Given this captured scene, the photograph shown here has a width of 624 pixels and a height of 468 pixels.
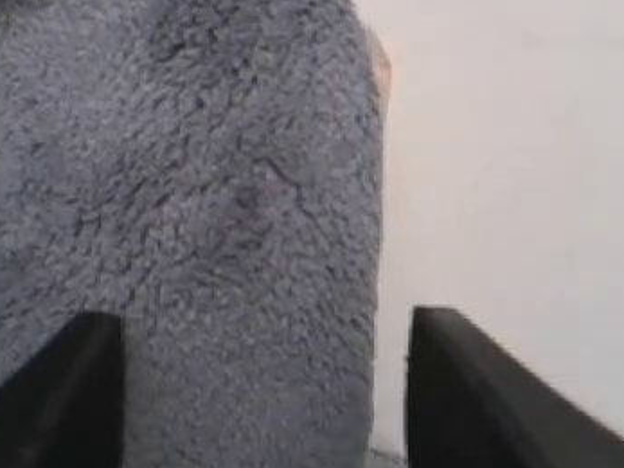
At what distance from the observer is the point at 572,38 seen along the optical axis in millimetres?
225

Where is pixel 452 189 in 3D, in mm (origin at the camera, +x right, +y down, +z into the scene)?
(37, -12, 237)

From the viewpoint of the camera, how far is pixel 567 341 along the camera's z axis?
0.822 feet

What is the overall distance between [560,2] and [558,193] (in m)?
0.049

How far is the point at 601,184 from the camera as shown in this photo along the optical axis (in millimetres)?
237

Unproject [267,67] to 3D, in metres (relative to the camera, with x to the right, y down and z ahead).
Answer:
(-0.006, -0.024, 0.126)

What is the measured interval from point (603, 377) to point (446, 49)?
0.101 metres

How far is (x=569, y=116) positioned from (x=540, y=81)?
0.012 m

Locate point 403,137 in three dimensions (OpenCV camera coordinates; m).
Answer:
(0.024, -0.025, 0.233)

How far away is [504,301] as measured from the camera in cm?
24.7

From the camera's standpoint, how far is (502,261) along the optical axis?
0.244 m

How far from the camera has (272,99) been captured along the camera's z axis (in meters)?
0.127

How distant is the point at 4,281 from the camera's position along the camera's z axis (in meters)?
0.137

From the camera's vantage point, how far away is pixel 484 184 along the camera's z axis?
0.777ft

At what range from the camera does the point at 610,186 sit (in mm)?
237

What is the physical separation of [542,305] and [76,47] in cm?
16.1

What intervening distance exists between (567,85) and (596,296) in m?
0.058
